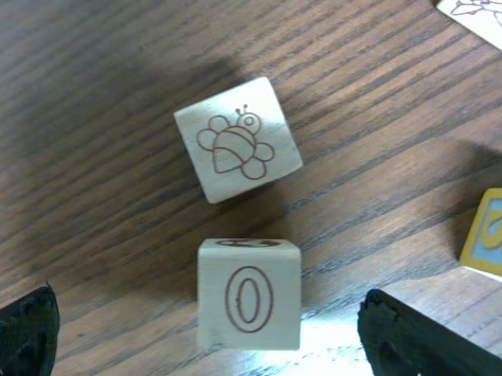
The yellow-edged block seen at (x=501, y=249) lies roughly 9.7 centimeters from the fingertips.
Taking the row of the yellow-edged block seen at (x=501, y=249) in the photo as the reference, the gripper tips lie below it.
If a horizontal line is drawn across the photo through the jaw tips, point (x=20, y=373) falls below it.
